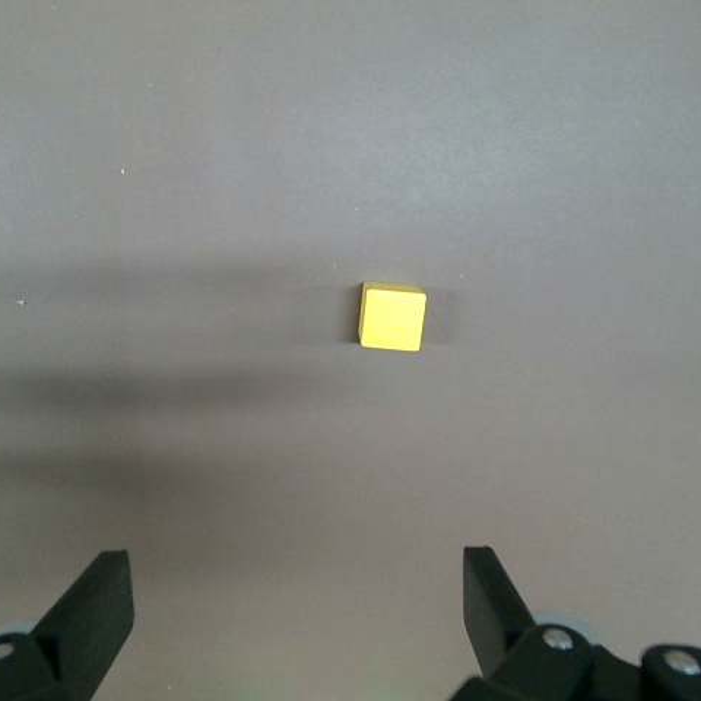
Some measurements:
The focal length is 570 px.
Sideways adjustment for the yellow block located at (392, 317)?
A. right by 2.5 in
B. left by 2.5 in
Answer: A
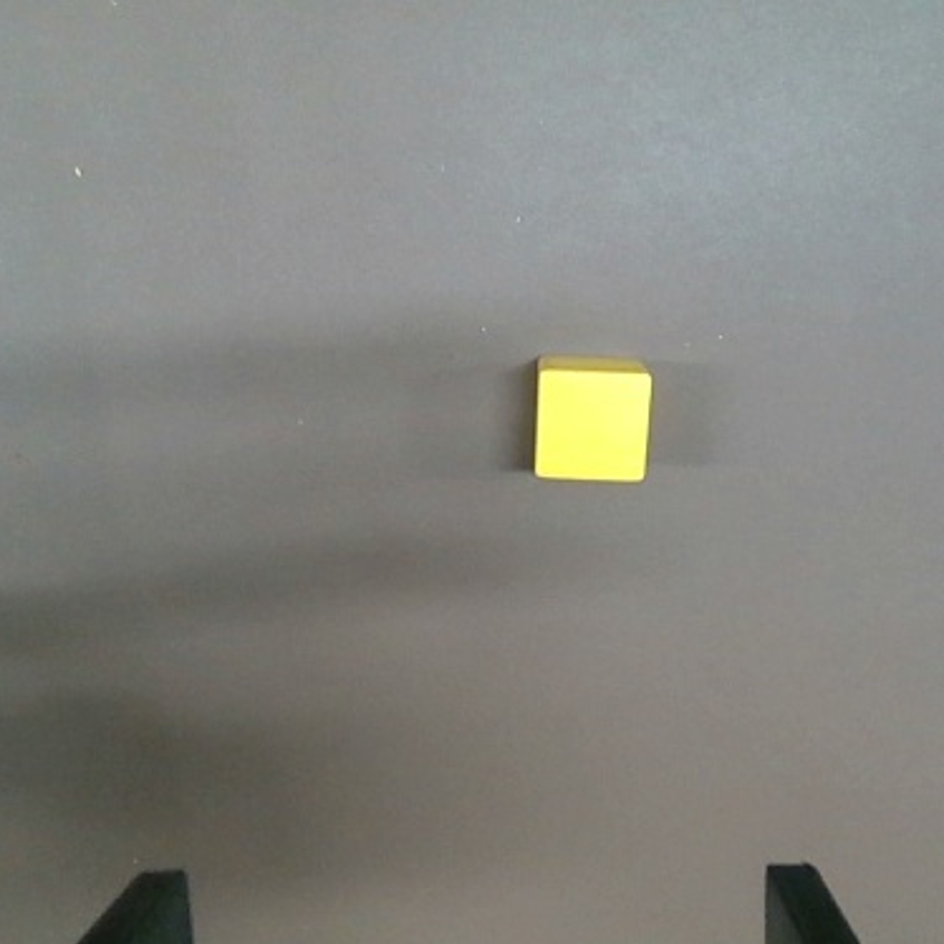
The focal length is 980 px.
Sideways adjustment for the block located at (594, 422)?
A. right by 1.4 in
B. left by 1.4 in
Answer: A
